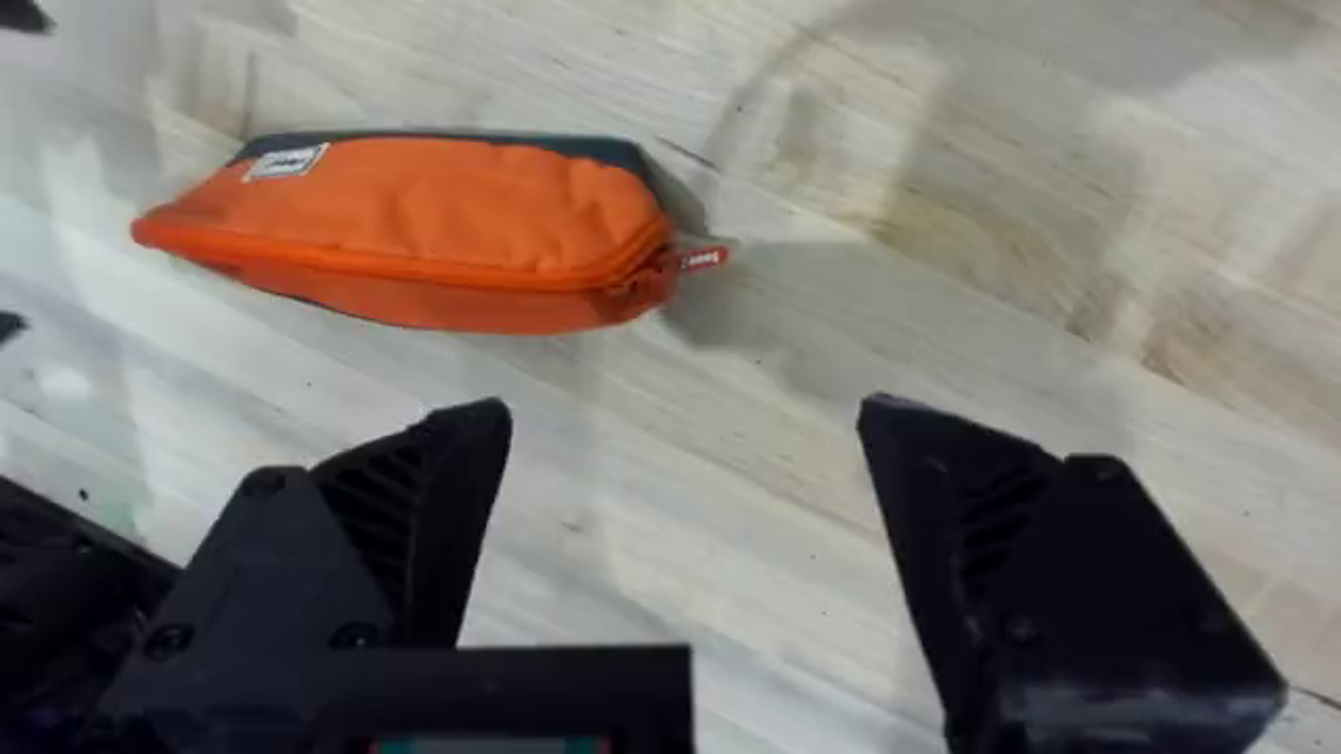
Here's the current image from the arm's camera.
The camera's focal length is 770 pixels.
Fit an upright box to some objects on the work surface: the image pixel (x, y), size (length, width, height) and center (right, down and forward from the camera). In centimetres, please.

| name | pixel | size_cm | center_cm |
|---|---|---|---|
| orange pencil case | [485, 233] | [22.0, 7.9, 9.6] | [-9.6, -6.1, 32.7] |

